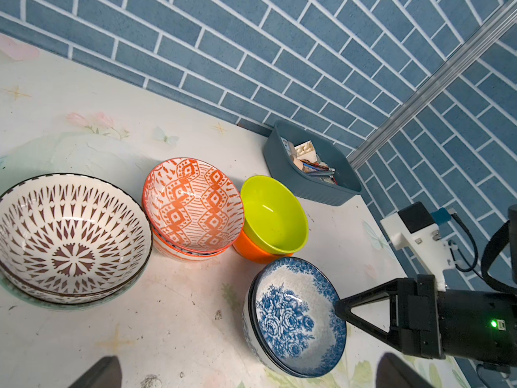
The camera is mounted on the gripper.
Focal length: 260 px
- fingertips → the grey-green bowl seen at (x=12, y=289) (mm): 184
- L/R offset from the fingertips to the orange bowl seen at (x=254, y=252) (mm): right 9
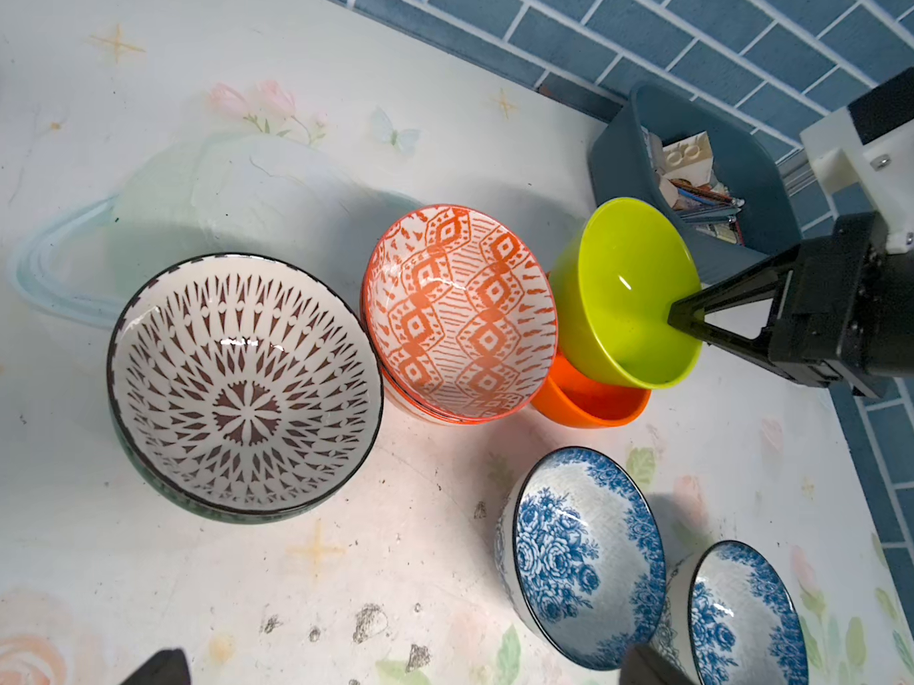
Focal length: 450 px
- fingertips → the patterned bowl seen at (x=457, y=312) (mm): 228
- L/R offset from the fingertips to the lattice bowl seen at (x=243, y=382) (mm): left 84
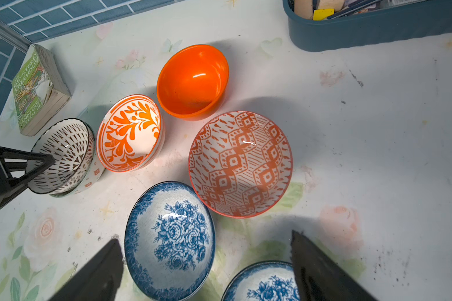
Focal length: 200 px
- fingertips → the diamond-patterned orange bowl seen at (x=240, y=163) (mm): 182
